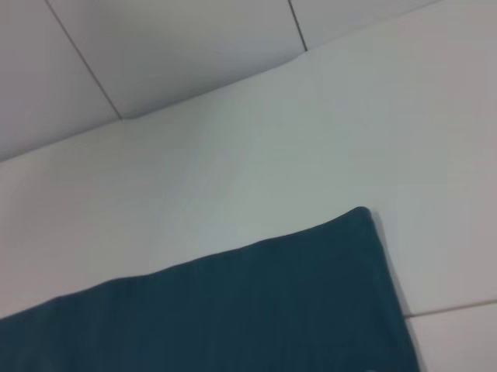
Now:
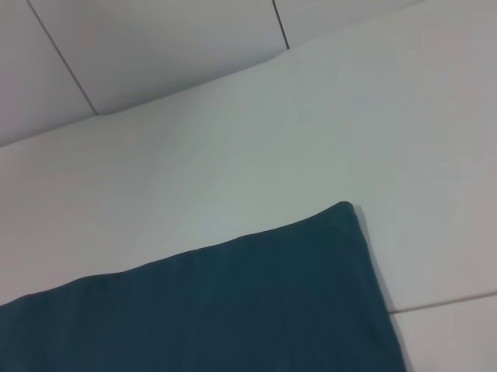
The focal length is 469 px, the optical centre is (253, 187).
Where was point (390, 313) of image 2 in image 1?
[405, 317]
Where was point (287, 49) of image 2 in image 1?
[305, 51]
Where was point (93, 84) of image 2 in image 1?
[116, 90]
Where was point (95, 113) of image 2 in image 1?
[120, 117]
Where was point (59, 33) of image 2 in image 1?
[82, 41]
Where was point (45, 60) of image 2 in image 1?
[69, 68]
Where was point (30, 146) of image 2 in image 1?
[57, 150]
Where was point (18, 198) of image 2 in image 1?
[47, 202]
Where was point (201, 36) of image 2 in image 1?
[219, 40]
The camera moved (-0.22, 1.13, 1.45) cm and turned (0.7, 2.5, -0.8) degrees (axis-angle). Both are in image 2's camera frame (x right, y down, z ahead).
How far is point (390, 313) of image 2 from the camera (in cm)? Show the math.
Match in image 1: (405, 317)
Lens distortion: small
Without the rotation = (405, 317) rotated by (-0.7, -2.5, 0.8) degrees = (381, 323)
Shift in y = 323 - 313 = 10 px
Pixels from centre = 323 - 187 = 136 px
Depth = (focal length × move down - pixels from centre × move ahead) / shift = (469 × 1.13 - 136 × 1.45) / 10 = (529.97 - 197.2) / 10 = 332.77 / 10 = 33.3 cm
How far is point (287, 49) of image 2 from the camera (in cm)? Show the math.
Match in image 1: (305, 51)
Lens distortion: small
Without the rotation = (305, 51) rotated by (-0.7, -2.5, 0.8) degrees = (286, 58)
Shift in y = 58 - 49 = 9 px, too small to triangulate
Depth ≈ 83.0 cm
